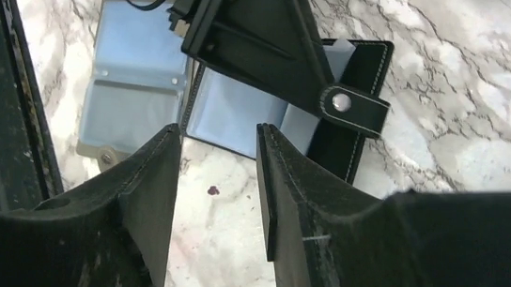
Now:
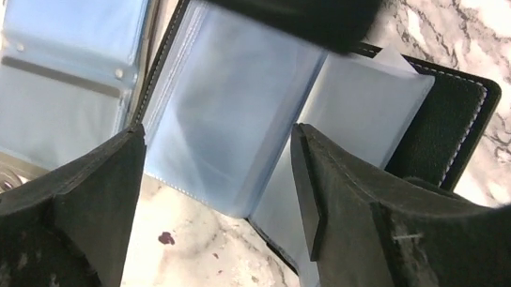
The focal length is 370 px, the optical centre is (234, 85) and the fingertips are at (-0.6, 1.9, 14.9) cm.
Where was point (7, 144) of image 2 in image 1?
[99, 139]
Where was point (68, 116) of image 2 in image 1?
[141, 113]
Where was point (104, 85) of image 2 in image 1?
[165, 89]
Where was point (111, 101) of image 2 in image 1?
[171, 98]
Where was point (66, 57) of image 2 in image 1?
[138, 75]
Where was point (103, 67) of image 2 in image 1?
[164, 78]
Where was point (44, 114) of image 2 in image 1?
[125, 114]
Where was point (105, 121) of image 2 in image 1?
[167, 112]
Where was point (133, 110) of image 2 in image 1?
[185, 104]
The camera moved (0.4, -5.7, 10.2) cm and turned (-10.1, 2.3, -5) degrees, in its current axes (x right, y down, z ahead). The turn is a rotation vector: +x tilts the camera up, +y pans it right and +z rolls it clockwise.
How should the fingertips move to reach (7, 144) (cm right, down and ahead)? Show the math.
Same point in image 1: (99, 139)
Lens distortion: small
Corrected for the turn = (99, 139) rotated by (10.1, -2.3, 5) degrees = (82, 61)
Disparity in y = 61 - 144 = -83 px
Pixels from centre = 61 - 85 = -24 px
Depth = (focal length · move down - pixels from centre · move ahead) / disparity = (370 · (-5.7) - (-24) · 10.2) / (-83) = (-2109 - (-244.8)) / (-83) = -1864.2 / (-83) = 22.5 cm
Right of the camera ≈ -14.0 cm
Down from the camera ≈ 3.7 cm
Offset = (right, down, depth) - fingertips = (-14.0, 3.7, 22.5) - (-0.6, 1.9, 14.9) = (-13.4, 1.8, 7.6) cm
Is that point where the fingertips would close? no
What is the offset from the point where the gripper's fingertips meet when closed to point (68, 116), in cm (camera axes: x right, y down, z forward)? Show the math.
Same point in image 1: (141, 113)
Lens distortion: small
Corrected for the turn = (141, 113) rotated by (10.1, -2.3, 5) degrees = (125, 39)
Disparity in y = 39 - 116 = -77 px
Pixels from centre = 39 - 85 = -46 px
Depth = (focal length · move down - pixels from centre · move ahead) / disparity = (370 · (-5.7) - (-46) · 10.2) / (-77) = (-2109 - (-469.2)) / (-77) = -1639.8 / (-77) = 21.3 cm
Right of the camera = (x - centre x) · depth / focal length = (68 - 234) · 21.3 / 370 = -9.6 cm
Down from the camera = (y - centre y) · depth / focal length = (116 - 85) · 21.3 / 370 = 1.8 cm
Offset = (right, down, depth) - fingertips = (-9.6, 1.8, 21.3) - (-0.6, 1.9, 14.9) = (-9.0, -0.1, 6.4) cm
Is that point where the fingertips would close? no
